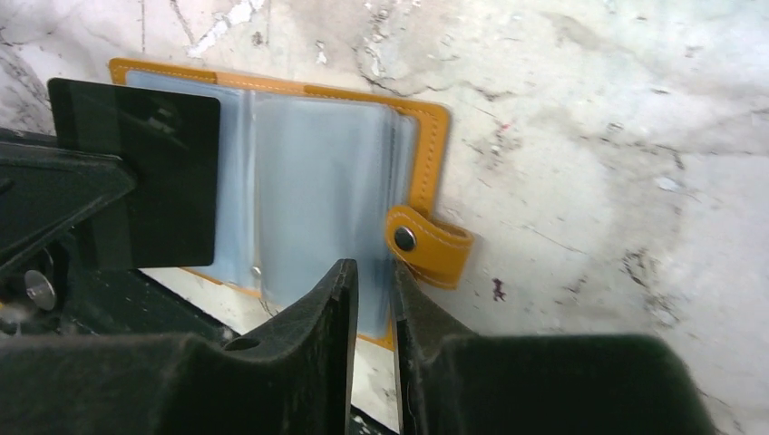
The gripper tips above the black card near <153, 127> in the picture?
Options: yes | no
no

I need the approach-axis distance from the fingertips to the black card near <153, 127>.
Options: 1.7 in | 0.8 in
1.7 in

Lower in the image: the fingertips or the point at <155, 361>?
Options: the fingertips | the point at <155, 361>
the point at <155, 361>

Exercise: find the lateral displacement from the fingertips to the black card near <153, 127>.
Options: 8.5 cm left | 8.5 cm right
8.5 cm left

